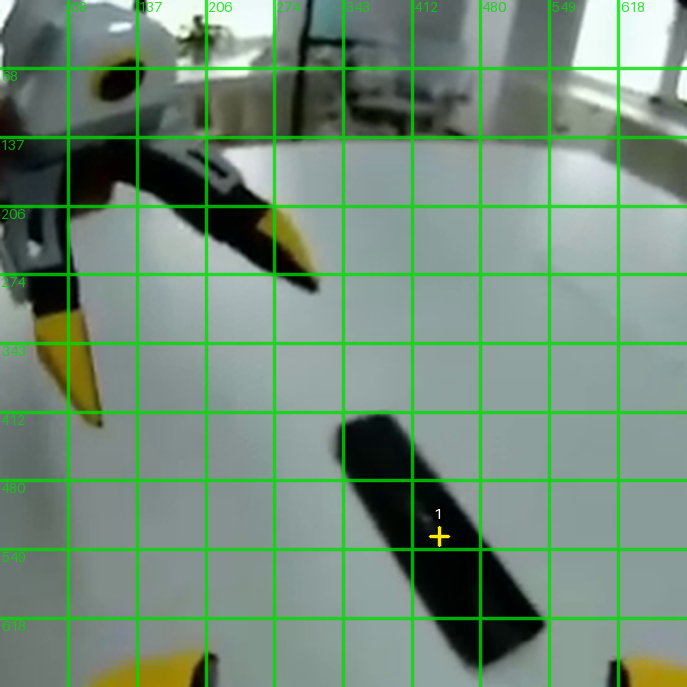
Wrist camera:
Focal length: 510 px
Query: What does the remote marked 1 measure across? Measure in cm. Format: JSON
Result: {"estimate_cm": 4.0}
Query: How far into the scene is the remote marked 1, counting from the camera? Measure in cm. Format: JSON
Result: {"estimate_cm": 23.6}
